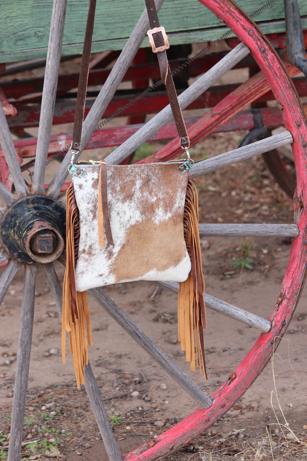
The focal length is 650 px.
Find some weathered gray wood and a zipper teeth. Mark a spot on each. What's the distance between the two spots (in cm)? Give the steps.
Weathered gray wood: pixel (183, 104), depth ≈ 148.5 cm
Zipper teeth: pixel (153, 163), depth ≈ 135.2 cm
Difference across the image ≈ 16.2 cm
Depth difference = 148.5 − 135.2 = 13.3 cm
Straight-line distance = √(difference across the image² + depth difference²) = √(16.2² + 13.3²) = 21.0 cm
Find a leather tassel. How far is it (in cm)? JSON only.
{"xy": [74, 297], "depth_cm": 136.9}
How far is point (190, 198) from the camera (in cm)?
139.5
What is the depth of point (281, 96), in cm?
154.7
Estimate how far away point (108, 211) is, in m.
1.323
